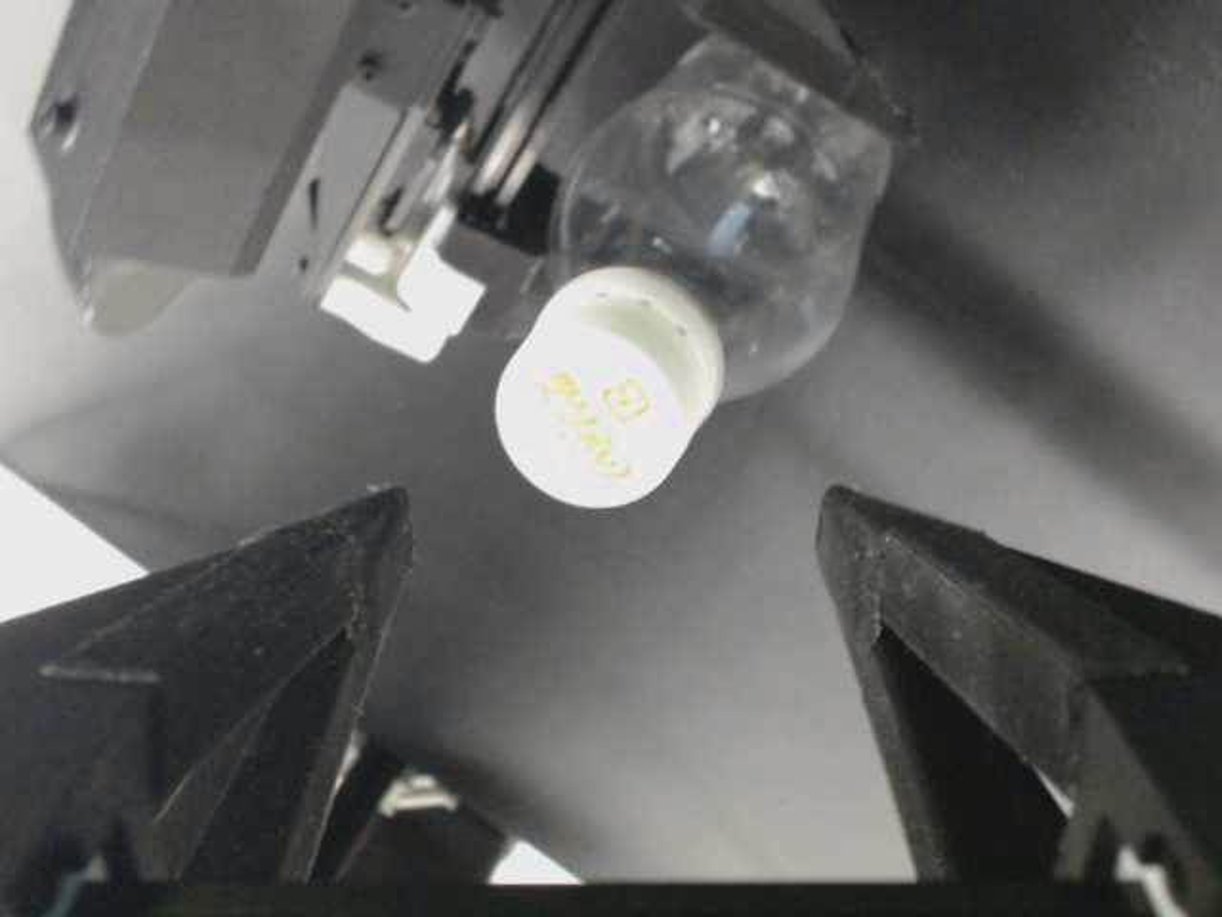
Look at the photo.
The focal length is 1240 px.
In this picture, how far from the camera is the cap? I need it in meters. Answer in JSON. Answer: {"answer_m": 0.194}
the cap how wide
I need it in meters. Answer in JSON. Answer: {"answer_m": 0.031}
